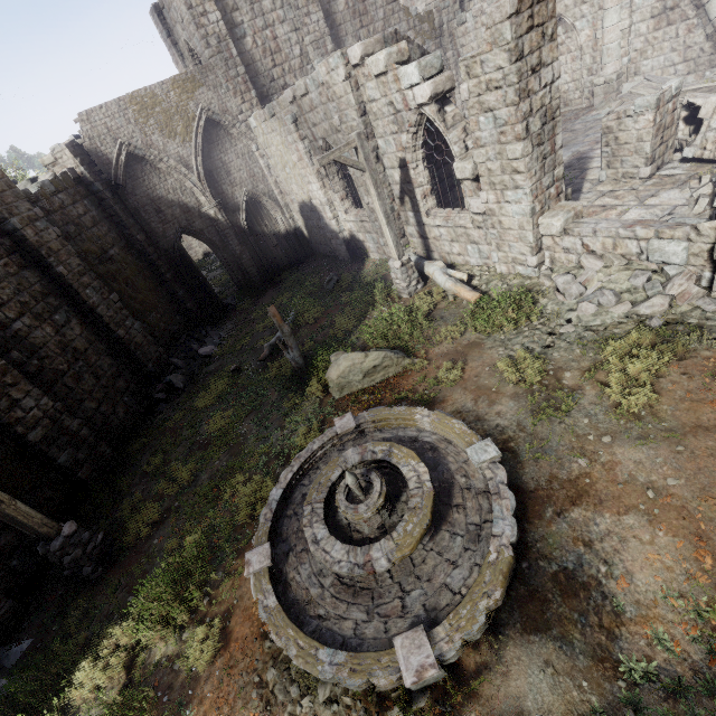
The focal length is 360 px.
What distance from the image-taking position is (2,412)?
882 cm

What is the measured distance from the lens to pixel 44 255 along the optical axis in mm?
11438

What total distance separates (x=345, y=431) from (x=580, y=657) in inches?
175

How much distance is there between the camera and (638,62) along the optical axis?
16156mm

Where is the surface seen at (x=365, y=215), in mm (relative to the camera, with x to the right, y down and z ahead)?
(300, -5886, 14773)

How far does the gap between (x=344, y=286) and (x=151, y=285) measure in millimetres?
9126

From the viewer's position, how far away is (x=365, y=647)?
14.1 feet

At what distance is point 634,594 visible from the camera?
12.9 ft

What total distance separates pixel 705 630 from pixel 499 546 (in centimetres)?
193

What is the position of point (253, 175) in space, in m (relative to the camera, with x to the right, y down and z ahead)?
(-5.56, -9.72, 19.02)

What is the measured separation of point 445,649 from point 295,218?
816 inches

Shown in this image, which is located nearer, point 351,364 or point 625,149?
point 351,364

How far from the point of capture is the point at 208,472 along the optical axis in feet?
29.2

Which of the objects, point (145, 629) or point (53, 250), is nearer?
point (145, 629)

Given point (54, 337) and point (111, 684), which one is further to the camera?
point (54, 337)

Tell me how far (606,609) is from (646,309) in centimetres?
516

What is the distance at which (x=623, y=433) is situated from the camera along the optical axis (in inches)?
207

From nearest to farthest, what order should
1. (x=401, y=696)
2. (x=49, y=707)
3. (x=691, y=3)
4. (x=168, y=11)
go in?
(x=401, y=696) < (x=49, y=707) < (x=691, y=3) < (x=168, y=11)

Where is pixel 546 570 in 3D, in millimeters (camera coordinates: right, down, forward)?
(2316, 2605, 4398)

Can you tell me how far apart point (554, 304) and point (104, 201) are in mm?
17552

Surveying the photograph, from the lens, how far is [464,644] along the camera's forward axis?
415 centimetres

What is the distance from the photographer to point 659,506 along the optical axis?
443 centimetres

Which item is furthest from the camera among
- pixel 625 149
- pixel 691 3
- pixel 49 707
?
pixel 691 3
